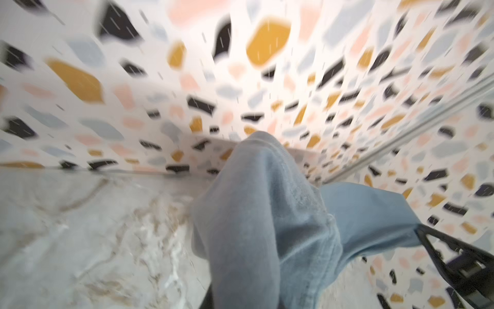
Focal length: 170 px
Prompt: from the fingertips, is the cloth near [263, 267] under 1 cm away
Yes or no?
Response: no

